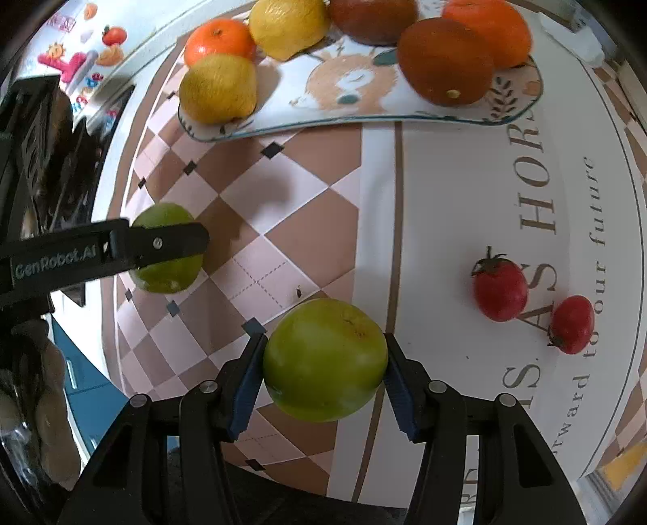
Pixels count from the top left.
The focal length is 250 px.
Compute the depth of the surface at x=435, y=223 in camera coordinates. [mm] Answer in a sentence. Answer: In this image, the depth of the surface at x=435, y=223 is roughly 122 mm.
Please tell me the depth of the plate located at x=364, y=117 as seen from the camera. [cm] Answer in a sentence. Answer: The depth of the plate located at x=364, y=117 is 10.7 cm.
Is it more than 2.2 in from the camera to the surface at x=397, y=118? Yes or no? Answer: Yes.
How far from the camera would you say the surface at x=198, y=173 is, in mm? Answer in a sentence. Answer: The surface at x=198, y=173 lies at roughly 174 mm from the camera.
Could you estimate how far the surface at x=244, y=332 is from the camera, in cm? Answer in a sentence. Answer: From the viewpoint of this photo, the surface at x=244, y=332 is 15.6 cm away.
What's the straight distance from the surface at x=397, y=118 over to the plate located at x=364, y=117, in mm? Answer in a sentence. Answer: The plate located at x=364, y=117 lies at a distance from the surface at x=397, y=118 of about 17 mm.
